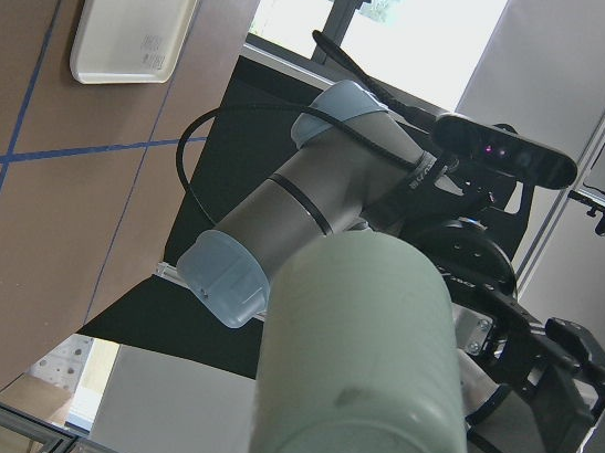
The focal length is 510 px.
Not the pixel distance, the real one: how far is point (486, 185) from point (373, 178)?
Best guess: 3.9 in.
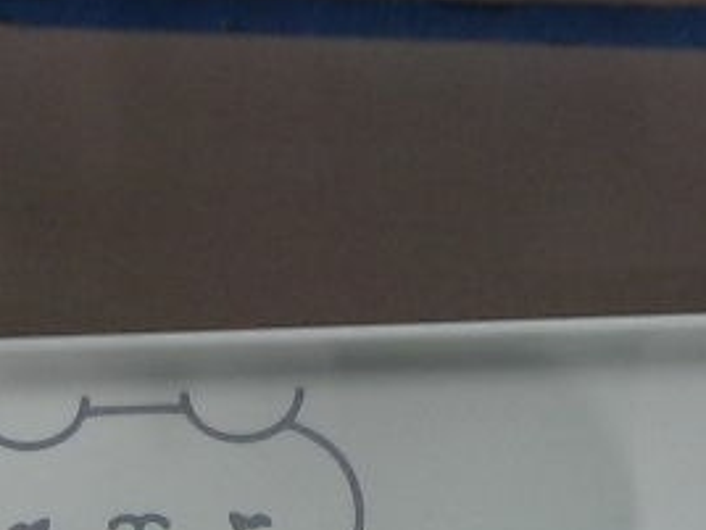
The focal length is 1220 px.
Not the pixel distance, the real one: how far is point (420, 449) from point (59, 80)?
Best guess: 4.7 in.
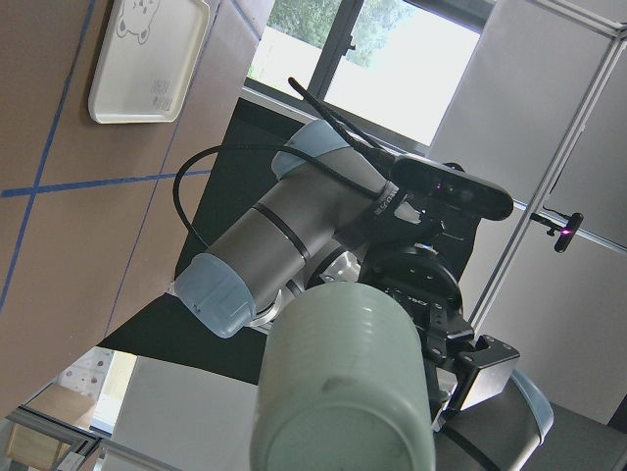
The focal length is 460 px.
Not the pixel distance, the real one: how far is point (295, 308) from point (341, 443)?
Best guess: 2.3 in.
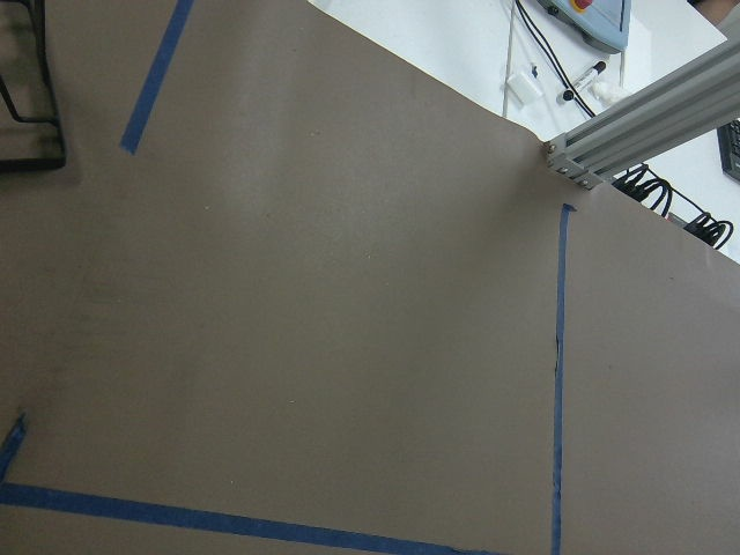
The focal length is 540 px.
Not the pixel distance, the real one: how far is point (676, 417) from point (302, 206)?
Best guess: 18.1 in.
